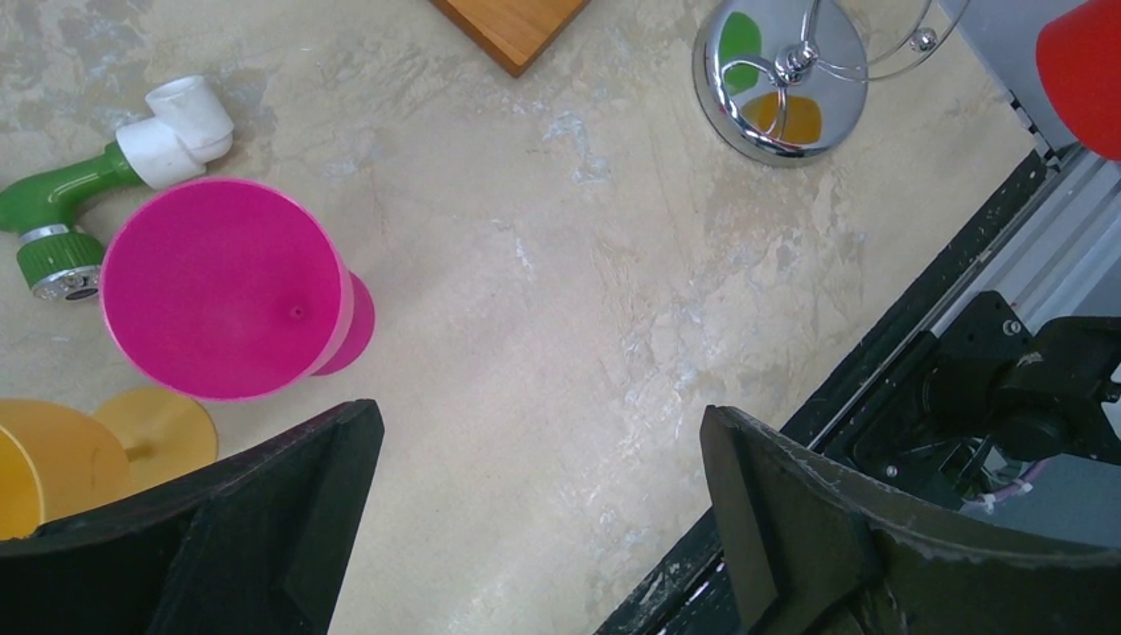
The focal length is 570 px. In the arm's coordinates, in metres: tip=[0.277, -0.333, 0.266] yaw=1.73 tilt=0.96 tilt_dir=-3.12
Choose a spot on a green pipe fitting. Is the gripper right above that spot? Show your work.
Green pipe fitting: pixel (78, 199)
Going straight down, the gripper lands at: (479, 394)
Offset right in the image: about -0.236 m
Offset up in the image: about 0.113 m
Image right, in the arm's axes = (cos(yaw), sin(yaw)) = (cos(1.73), sin(1.73)) = (-0.159, 0.987)
Image up, in the arm's axes = (-sin(yaw), cos(yaw)) = (-0.987, -0.159)
Move = offset right * image right + offset up * image up = -0.236 * (-0.159, 0.987) + 0.113 * (-0.987, -0.159) = (-0.074, -0.251) m
New position = tip + move = (0.277, -0.333) + (-0.074, -0.251) = (0.203, -0.584) m
Distance to move = sqrt((-0.074)^2 + (-0.251)^2) = 0.262 m
Lined up (within 0.02 m)? 0.262 >= 0.02, so no
